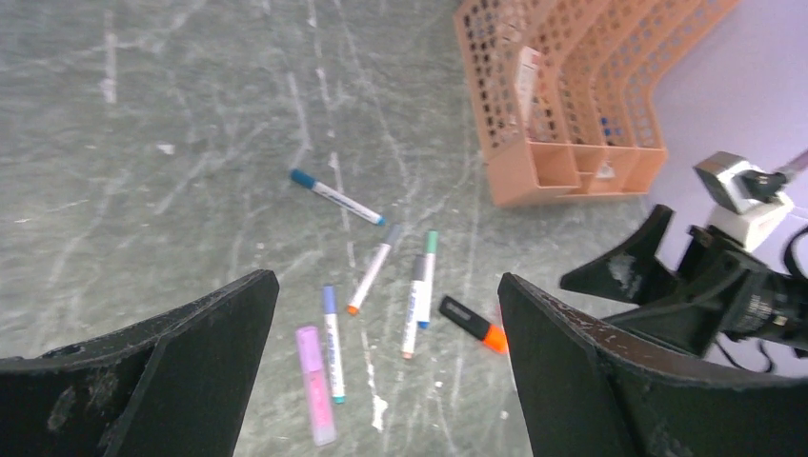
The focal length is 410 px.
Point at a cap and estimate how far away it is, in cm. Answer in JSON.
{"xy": [307, 337], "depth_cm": 42.2}
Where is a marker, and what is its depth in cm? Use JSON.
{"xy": [301, 178], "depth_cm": 46.9}
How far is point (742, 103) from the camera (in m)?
0.670
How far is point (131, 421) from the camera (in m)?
0.072
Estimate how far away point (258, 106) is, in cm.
47.2
